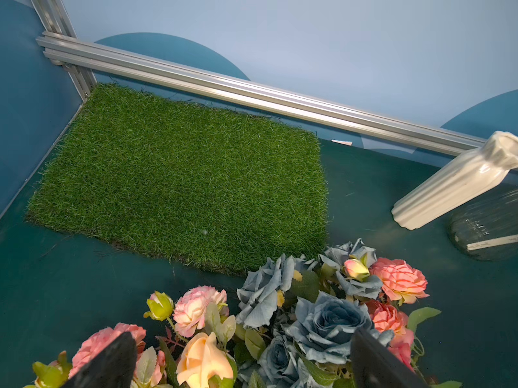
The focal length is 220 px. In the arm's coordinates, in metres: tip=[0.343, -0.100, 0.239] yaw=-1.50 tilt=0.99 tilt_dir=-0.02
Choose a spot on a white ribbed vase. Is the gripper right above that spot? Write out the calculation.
White ribbed vase: at (480, 167)
Where the gripper would land: (220, 339)
Offset right in the image ≈ 0.327 m
Offset up in the image ≈ 0.185 m
Image right, in the arm's axes = (cos(yaw), sin(yaw)) = (cos(-1.50), sin(-1.50)) = (0.071, -0.997)
Image up, in the arm's axes = (-sin(yaw), cos(yaw)) = (0.997, 0.071)
Move = offset right × image right + offset up × image up = 0.327 × (0.071, -0.997) + 0.185 × (0.997, 0.071) = (0.208, -0.313) m
Target = tip + move = (0.343, -0.100) + (0.208, -0.313) = (0.551, -0.413) m
Length of the move = √(0.208² + (-0.313)²) = 0.376 m
Lined up (within 0.02 m)? 0.376 ≥ 0.02, so no
